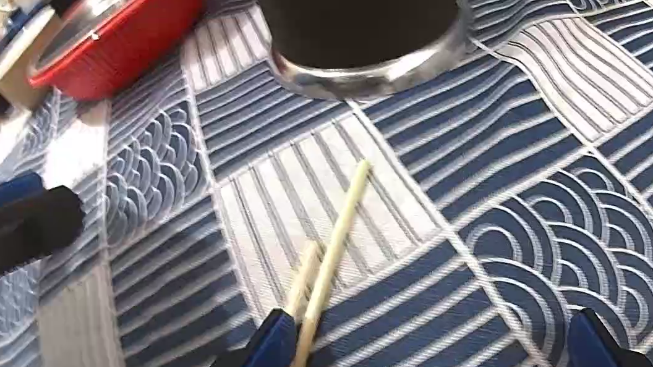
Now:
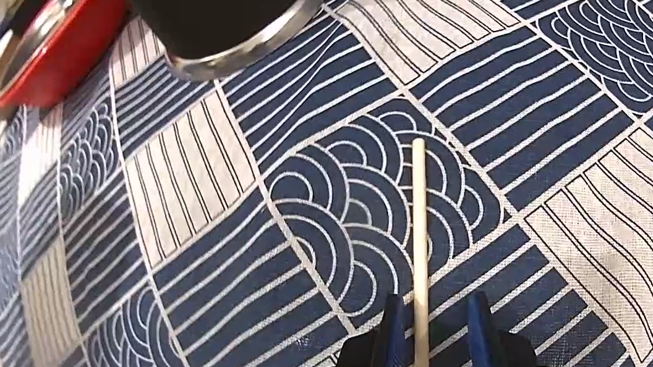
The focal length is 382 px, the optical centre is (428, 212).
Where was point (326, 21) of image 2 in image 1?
[485, 59]
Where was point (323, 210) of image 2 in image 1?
[534, 272]
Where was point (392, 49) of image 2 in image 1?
[568, 103]
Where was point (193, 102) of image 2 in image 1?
[321, 123]
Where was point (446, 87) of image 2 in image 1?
[632, 152]
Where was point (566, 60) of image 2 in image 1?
out of view
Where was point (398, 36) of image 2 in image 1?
[570, 91]
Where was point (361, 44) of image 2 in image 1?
[540, 94]
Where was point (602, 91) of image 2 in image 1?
out of view
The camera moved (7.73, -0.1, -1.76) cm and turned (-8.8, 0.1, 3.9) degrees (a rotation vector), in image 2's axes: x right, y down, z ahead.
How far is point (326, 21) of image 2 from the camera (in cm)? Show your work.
In image 1: (485, 59)
Lens distortion: too large to triangulate
Depth by eye ≈ 18.2 cm
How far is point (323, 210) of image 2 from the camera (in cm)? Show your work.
In image 1: (534, 272)
Lens distortion: small
Without the rotation = (534, 272) rotated by (8.8, -0.1, -3.9) degrees = (534, 206)
Disparity in x = 534 − 323 = 211 px
Pixels from centre = 534 − 428 = 106 px
Depth = (focal length × move right − pixels from centre × move ahead) / disparity = (382 × 7.73 − 106 × (-1.76)) / 211 = (2952.86 − (-186.56)) / 211 = 3139.42 / 211 = 14.9 cm
